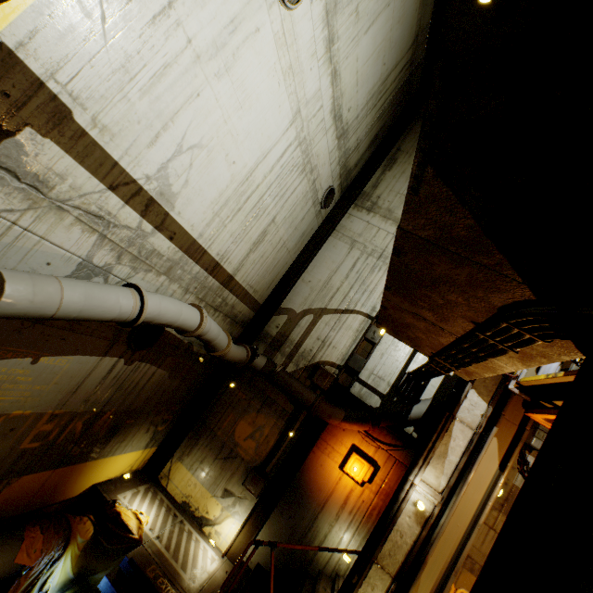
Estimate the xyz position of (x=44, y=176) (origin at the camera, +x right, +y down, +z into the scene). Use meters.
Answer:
(-3.00, -1.43, 3.54)

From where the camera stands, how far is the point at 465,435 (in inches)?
227

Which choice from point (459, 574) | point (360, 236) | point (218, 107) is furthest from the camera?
point (360, 236)

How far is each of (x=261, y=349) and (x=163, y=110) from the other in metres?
7.17

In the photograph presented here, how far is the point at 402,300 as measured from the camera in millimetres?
4262

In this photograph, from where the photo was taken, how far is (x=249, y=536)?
8.12 m

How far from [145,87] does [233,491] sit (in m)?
9.64

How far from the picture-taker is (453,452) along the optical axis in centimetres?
571

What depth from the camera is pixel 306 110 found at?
22.5 ft

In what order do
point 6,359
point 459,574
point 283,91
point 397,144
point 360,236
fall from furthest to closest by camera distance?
1. point 397,144
2. point 360,236
3. point 459,574
4. point 283,91
5. point 6,359

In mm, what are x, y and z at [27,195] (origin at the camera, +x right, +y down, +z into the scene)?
(-3168, -1194, 3490)

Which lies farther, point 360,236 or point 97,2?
point 360,236

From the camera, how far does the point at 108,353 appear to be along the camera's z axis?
572cm

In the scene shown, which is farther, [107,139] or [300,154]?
[300,154]

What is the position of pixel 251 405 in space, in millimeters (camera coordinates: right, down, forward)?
(-1411, 3419, 9312)

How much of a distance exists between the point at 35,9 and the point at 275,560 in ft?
36.5

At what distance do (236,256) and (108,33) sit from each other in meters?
4.65

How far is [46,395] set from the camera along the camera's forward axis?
16.6ft

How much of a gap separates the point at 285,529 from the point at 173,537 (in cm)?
288

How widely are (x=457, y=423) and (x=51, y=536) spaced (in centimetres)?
794

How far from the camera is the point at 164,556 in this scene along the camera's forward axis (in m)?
6.87

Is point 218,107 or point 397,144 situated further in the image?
point 397,144

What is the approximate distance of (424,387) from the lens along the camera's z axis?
835 centimetres
